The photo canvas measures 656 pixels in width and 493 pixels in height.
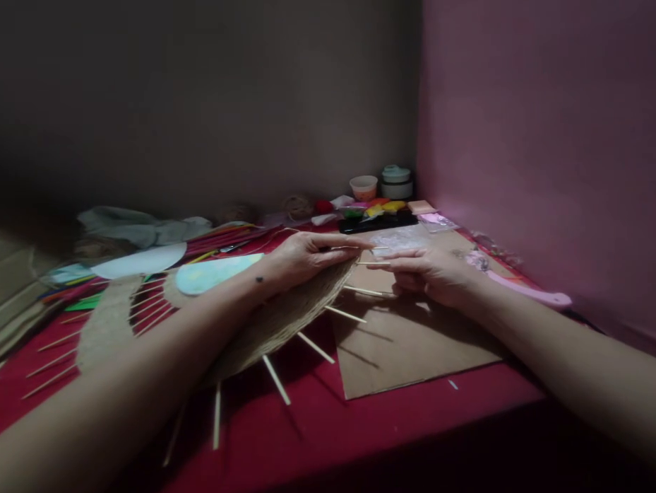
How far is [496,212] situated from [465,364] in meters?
0.26

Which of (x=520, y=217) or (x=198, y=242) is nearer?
(x=520, y=217)

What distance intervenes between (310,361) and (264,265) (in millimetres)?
142

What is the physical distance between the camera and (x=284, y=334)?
226 mm

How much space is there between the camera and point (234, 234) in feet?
1.68

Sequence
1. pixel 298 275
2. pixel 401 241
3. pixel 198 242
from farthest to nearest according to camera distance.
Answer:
pixel 198 242, pixel 401 241, pixel 298 275

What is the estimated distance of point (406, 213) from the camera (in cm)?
49.2

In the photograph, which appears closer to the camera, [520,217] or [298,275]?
[298,275]

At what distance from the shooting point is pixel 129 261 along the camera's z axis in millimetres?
458

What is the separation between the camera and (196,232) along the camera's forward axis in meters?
0.54

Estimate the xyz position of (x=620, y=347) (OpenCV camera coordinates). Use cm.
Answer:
(22.0, 10.3, 13.7)

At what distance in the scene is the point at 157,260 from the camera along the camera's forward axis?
457 millimetres

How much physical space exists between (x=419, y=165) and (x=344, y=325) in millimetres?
454

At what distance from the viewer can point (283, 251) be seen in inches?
8.85

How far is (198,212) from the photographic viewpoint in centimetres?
54.5

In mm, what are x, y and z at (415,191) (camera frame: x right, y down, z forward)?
(214, -178, 510)

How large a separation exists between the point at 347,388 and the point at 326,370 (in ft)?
0.10

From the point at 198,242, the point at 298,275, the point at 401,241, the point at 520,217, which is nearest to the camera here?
the point at 298,275

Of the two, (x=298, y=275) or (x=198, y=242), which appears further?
(x=198, y=242)

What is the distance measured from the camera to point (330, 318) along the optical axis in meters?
0.28

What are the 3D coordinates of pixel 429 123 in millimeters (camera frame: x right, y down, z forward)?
(183, -297, 374)

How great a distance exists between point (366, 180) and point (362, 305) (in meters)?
0.39

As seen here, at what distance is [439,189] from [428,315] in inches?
12.79
